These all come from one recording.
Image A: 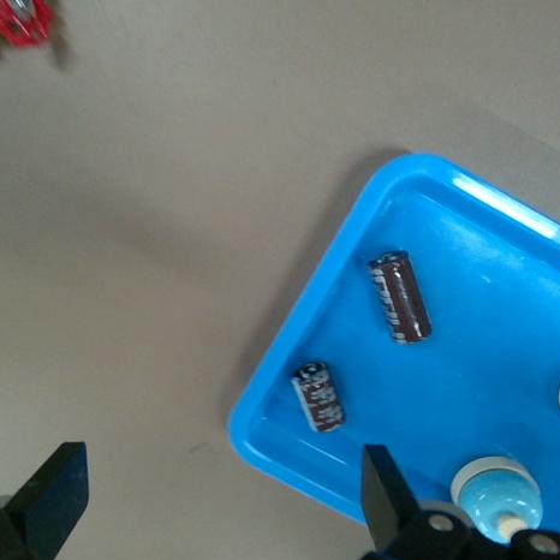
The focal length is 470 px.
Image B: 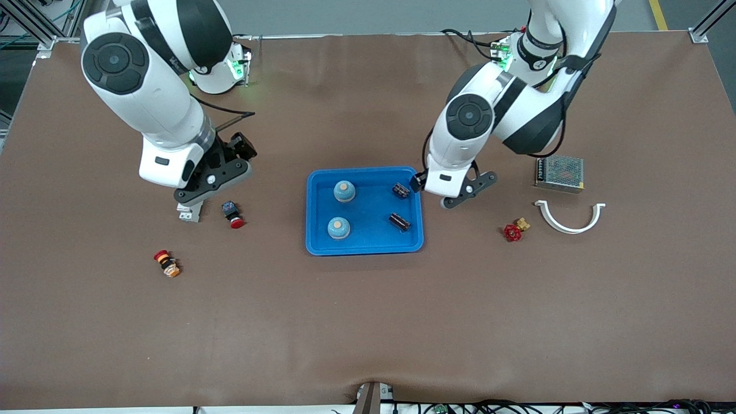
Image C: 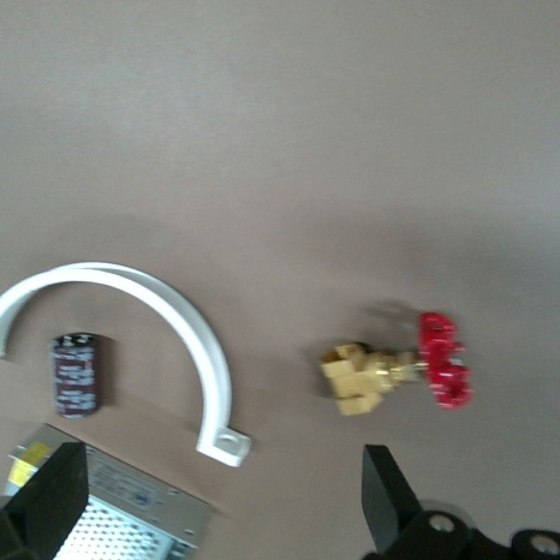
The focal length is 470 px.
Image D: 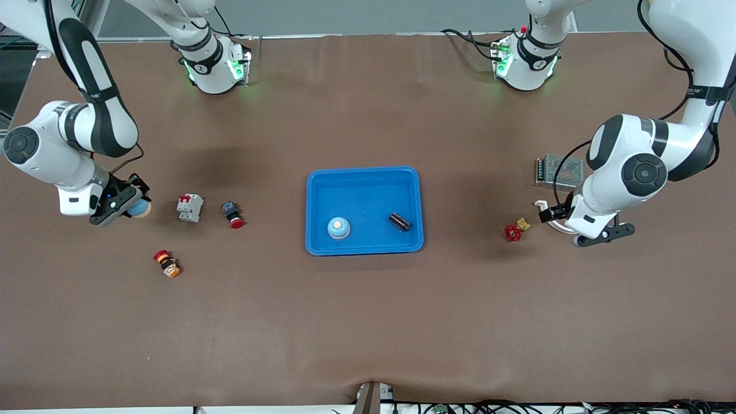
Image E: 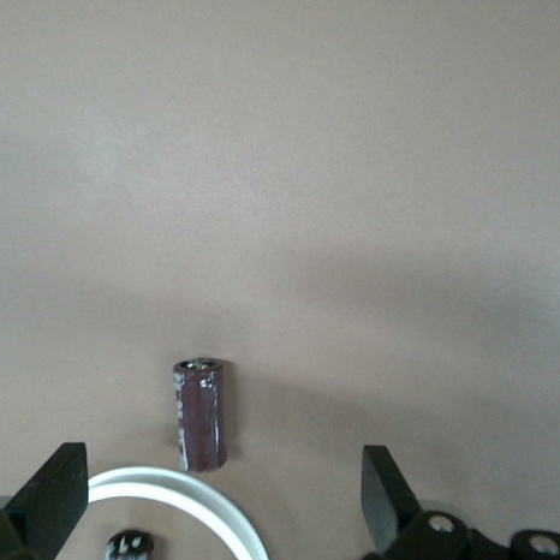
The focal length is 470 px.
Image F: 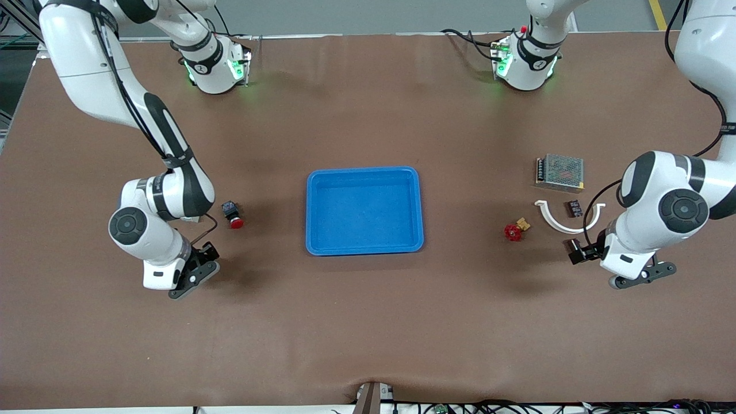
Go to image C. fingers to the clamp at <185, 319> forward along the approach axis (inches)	4
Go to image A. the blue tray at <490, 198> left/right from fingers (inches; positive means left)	-6
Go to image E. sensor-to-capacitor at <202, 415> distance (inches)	10
